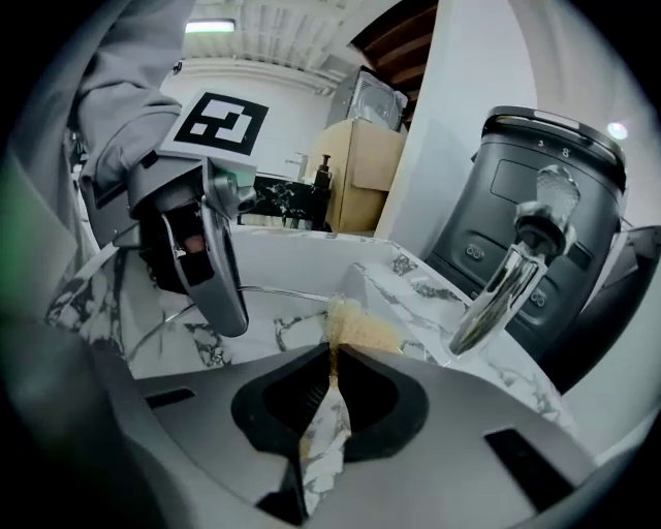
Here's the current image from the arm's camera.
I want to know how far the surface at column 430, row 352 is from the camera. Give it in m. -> around 0.141 metres
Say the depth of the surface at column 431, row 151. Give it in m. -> around 0.490 metres
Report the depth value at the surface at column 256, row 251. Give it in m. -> around 0.193 metres
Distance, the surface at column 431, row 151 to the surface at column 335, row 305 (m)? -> around 0.741 metres
